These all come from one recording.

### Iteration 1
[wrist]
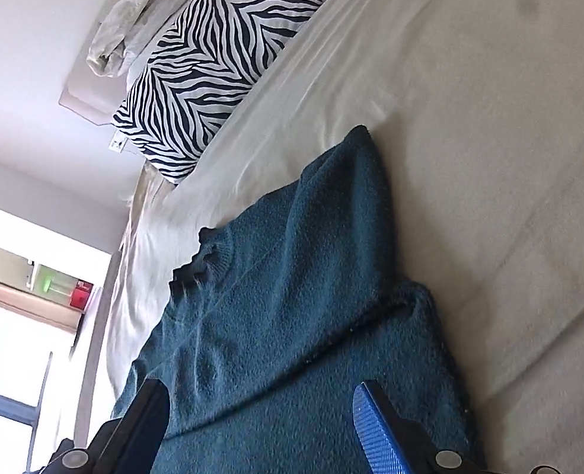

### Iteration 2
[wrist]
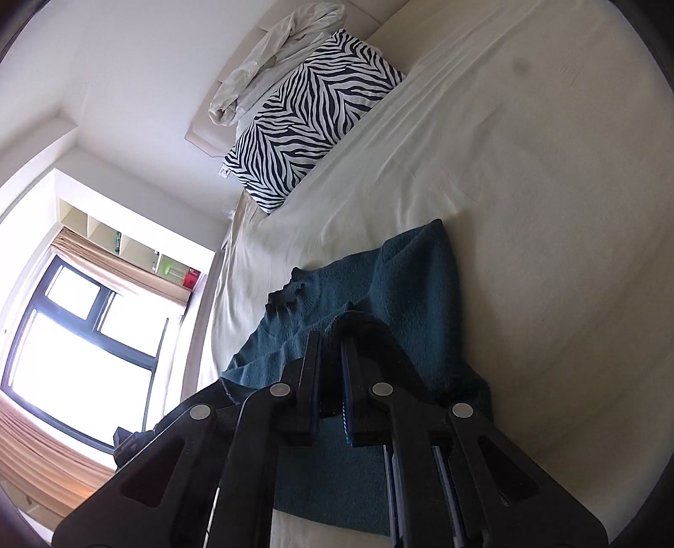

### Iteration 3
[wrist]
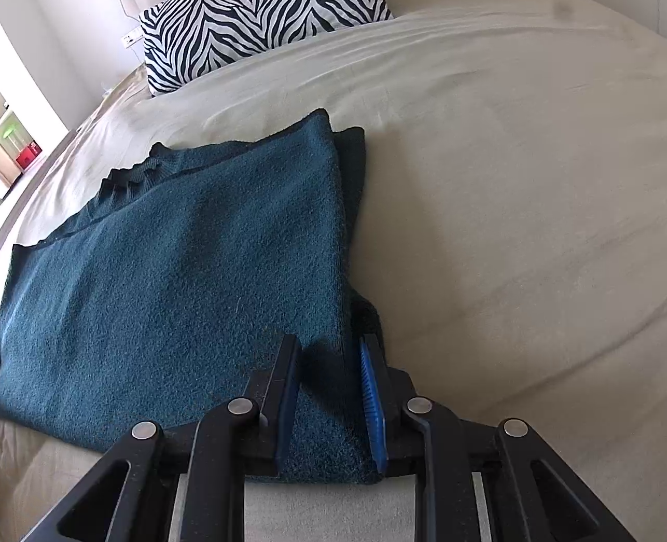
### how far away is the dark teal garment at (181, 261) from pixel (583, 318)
roughly 22.7 cm

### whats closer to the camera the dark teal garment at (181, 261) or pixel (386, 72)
the dark teal garment at (181, 261)

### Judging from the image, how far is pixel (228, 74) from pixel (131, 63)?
roughly 165.6 cm

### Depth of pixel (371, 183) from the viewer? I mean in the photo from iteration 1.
roughly 22.4 cm

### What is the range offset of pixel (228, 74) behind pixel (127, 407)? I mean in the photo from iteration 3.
roughly 33.7 cm

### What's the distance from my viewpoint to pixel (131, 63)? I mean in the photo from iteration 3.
roughly 138.3 cm

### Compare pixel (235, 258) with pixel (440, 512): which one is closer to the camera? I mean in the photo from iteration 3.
pixel (440, 512)

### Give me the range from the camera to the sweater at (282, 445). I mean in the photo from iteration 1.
roughly 19.4 cm

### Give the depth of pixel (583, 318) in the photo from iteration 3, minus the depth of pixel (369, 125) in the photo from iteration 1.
-15.2 cm

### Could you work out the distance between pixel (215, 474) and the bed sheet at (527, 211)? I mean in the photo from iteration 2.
roughly 24.6 cm

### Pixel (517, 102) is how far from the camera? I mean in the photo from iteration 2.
roughly 19.6 cm

